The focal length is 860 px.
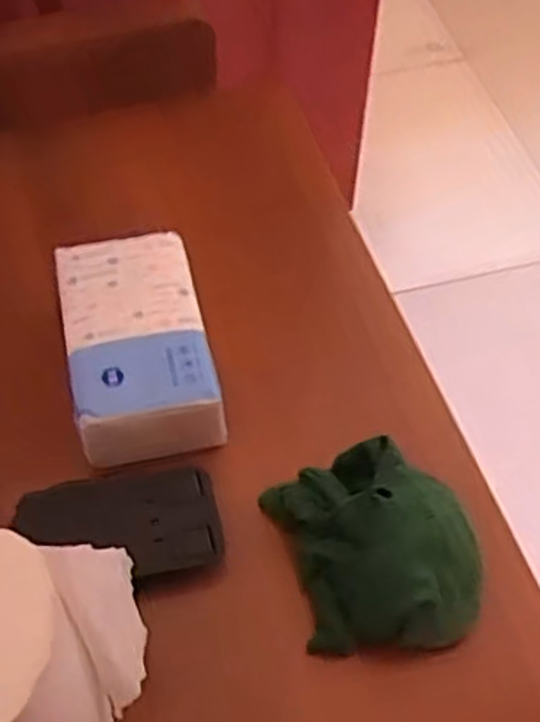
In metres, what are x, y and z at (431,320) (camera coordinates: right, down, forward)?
(0.285, -0.069, 1.553)

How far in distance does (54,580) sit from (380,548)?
0.185 m

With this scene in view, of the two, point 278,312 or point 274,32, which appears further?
point 274,32

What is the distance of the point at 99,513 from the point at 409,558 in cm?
18.6

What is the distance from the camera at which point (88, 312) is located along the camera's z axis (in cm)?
54.7

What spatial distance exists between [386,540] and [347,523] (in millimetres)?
24

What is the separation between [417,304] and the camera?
154.5 cm

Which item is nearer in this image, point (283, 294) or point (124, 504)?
point (124, 504)

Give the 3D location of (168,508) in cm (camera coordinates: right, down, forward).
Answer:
(-6.3, 9.1, 52.3)

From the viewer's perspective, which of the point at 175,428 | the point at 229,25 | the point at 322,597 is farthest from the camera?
the point at 229,25

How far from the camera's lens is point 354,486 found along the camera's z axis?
0.506 meters

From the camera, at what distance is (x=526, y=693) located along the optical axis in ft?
1.702

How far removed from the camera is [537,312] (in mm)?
1589

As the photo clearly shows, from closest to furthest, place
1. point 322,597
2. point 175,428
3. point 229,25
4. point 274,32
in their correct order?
point 322,597 → point 175,428 → point 229,25 → point 274,32

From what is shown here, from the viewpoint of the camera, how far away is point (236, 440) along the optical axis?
854 millimetres

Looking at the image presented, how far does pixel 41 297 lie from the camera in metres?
0.867

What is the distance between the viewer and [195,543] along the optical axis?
504 millimetres

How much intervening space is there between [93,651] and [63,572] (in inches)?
1.90

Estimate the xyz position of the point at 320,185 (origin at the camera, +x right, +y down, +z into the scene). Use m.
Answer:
(0.046, -0.161, 0.813)

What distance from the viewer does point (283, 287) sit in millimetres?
860

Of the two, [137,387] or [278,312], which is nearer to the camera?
[137,387]

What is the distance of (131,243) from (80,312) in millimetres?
64

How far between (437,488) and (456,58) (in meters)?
1.731
